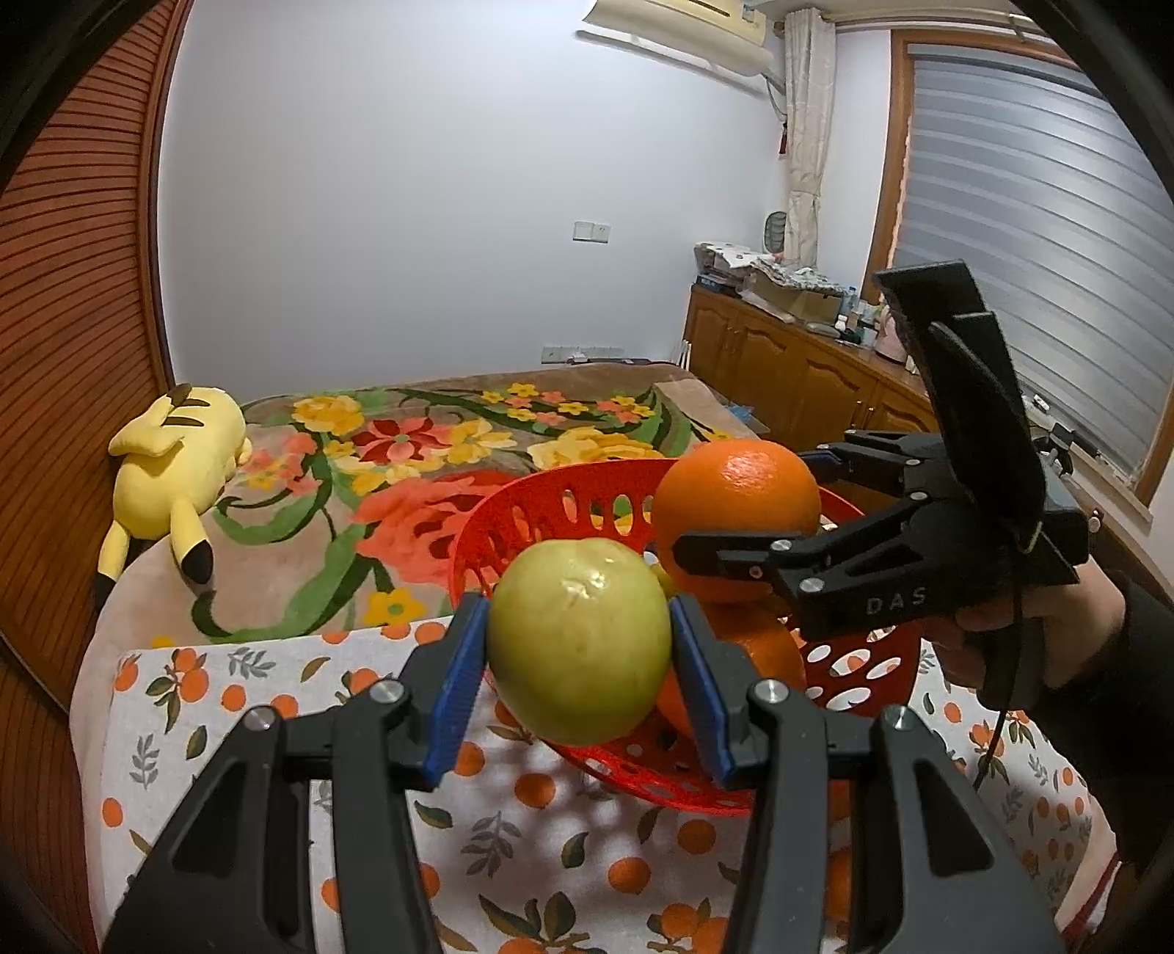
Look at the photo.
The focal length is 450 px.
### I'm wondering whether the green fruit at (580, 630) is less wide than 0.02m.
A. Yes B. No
B.

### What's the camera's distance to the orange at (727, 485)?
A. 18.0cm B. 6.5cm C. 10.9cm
A.

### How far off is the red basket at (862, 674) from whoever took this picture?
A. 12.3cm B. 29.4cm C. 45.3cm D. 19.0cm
D.

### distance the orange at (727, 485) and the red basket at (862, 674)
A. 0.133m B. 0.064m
A.

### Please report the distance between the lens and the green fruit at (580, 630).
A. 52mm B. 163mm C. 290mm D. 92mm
D.

